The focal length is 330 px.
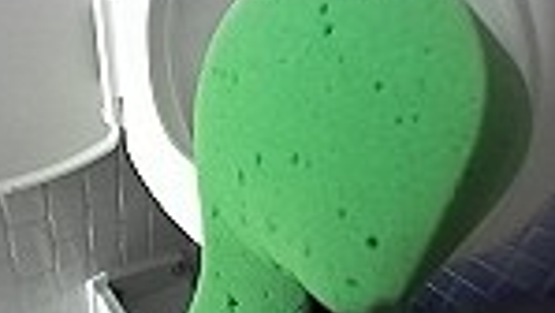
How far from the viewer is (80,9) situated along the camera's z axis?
39.9 centimetres

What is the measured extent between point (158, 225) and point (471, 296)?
83.2 centimetres

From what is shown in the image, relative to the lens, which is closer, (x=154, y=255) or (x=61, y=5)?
(x=61, y=5)

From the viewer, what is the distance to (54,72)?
1.337ft

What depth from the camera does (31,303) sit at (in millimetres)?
808

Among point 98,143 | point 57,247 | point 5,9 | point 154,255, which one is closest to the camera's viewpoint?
point 5,9

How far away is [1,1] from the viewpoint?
1.189ft

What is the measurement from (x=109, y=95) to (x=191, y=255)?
855mm

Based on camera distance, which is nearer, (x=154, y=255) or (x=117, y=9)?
(x=117, y=9)

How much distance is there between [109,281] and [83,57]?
2.385ft

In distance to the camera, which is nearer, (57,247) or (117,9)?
(117,9)

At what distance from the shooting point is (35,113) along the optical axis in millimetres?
410

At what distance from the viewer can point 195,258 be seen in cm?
117.4

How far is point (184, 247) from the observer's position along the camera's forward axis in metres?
1.133

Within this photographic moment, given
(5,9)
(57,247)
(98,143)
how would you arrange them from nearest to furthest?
(5,9), (98,143), (57,247)

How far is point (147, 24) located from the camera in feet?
1.212

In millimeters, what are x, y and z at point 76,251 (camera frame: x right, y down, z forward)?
(-513, 243, 836)

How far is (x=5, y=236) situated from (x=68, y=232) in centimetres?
12.4

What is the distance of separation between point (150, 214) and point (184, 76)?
25.81 inches

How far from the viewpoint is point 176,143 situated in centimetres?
39.7

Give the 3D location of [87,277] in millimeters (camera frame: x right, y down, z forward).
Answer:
(-517, 330, 893)

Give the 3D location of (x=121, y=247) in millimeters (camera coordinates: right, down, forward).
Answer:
(-446, 261, 935)

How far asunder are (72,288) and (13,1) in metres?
0.773
